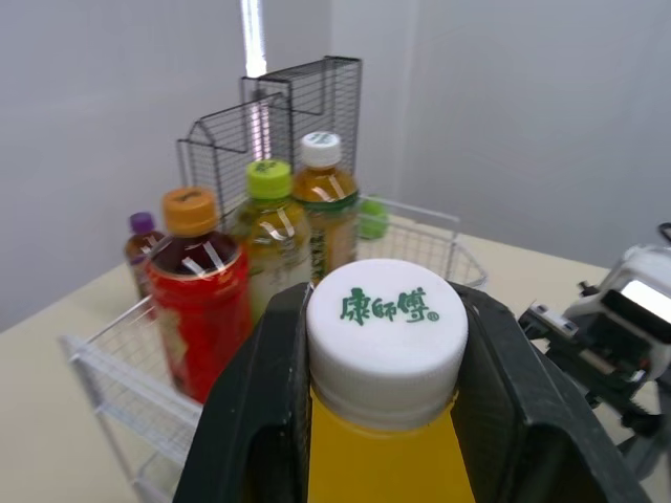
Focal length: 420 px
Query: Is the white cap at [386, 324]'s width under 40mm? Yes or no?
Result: yes
